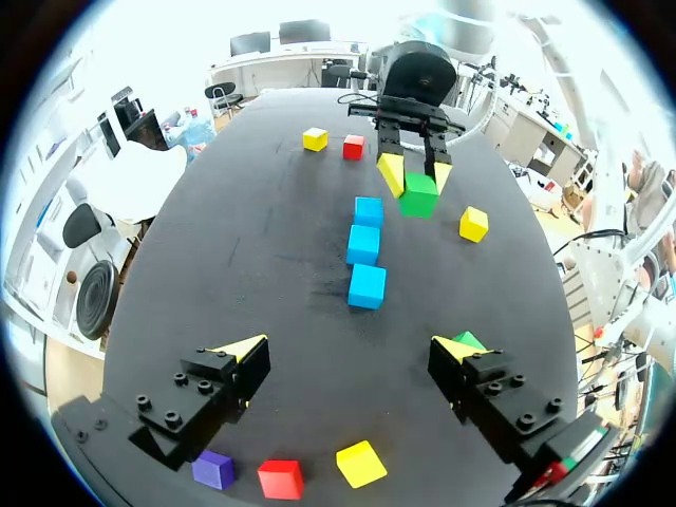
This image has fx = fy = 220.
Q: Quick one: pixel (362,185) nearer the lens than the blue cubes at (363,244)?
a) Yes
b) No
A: b
